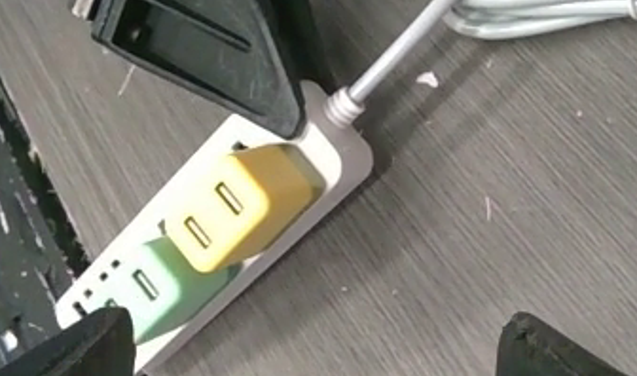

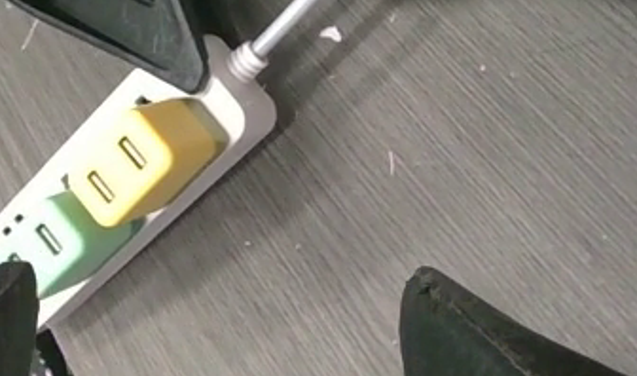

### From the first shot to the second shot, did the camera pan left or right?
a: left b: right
b

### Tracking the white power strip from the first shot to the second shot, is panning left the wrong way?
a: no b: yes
a

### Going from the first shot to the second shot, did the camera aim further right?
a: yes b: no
a

